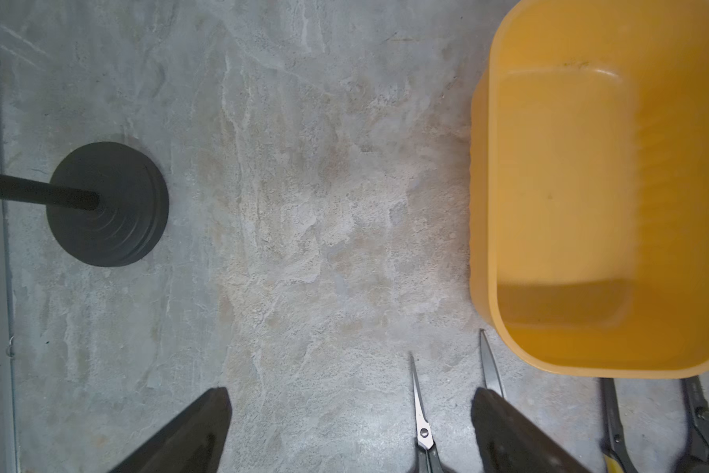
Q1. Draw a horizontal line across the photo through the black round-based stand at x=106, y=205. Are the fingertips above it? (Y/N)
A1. N

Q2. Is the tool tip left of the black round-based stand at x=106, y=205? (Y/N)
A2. N

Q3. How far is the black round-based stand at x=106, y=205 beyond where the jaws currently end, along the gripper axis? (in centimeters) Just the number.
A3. 16.3

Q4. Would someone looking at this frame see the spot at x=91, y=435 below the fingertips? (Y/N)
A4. Y

